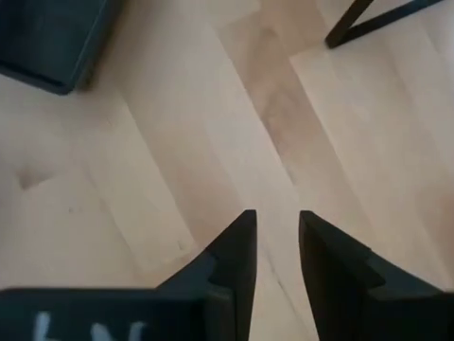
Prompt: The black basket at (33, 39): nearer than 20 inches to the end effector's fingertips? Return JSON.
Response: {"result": true}

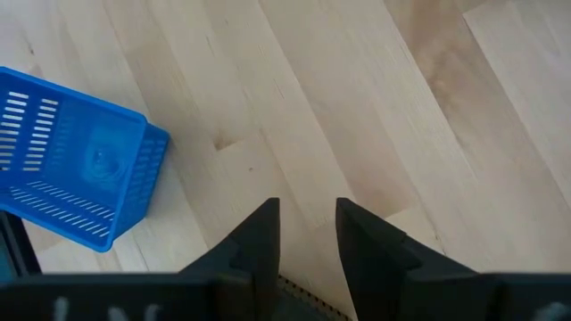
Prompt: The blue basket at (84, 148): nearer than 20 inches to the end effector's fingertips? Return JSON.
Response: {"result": true}

